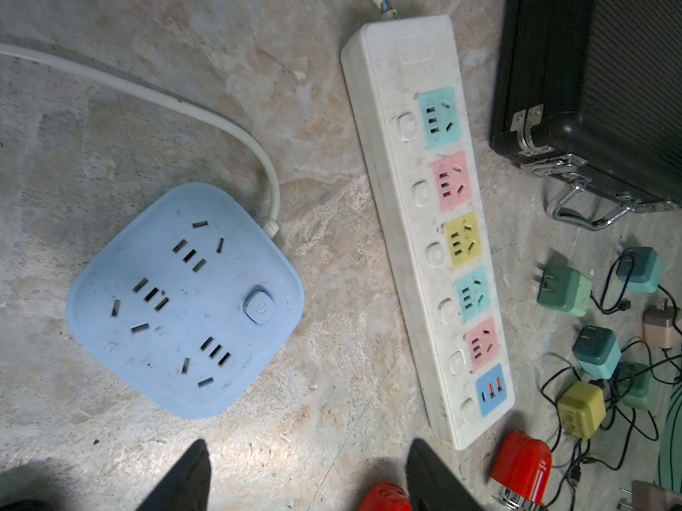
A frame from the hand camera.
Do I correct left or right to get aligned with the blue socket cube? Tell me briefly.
From what I can see, left.
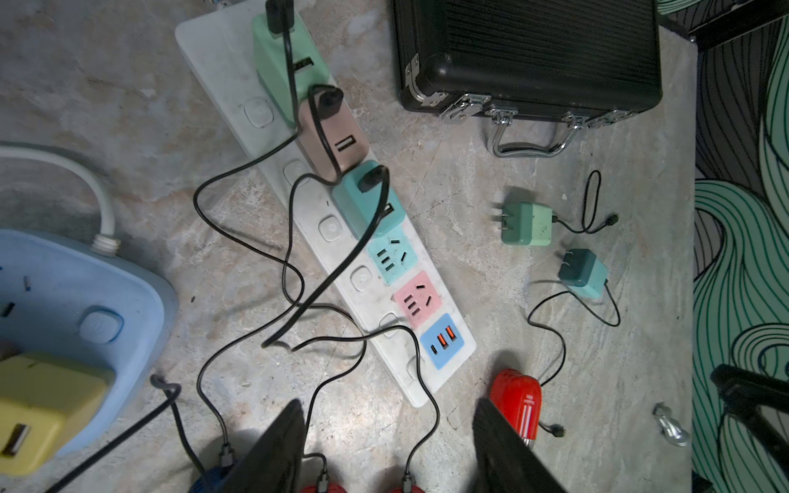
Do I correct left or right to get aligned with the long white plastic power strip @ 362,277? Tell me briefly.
From what I can see, left.
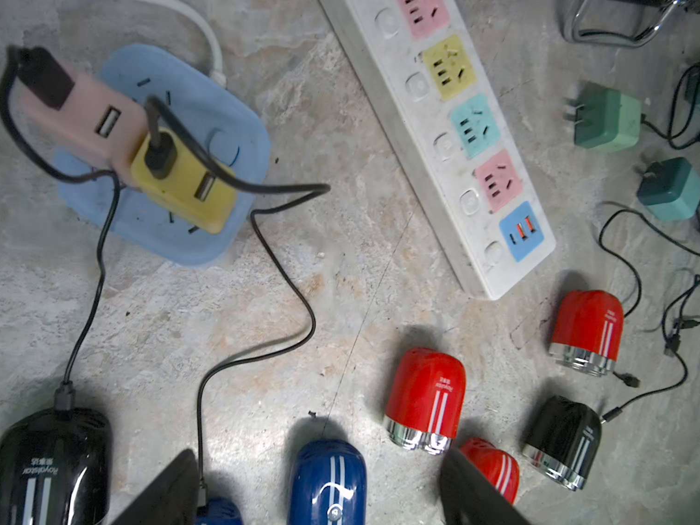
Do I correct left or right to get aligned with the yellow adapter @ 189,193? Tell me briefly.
From what I can see, left.
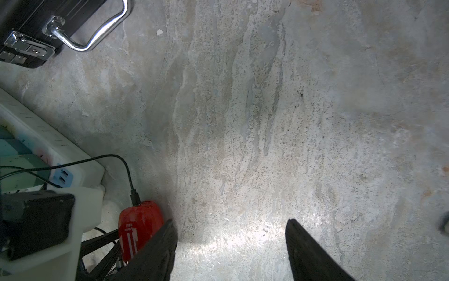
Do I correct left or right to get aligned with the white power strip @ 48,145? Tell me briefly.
From what I can see, left.
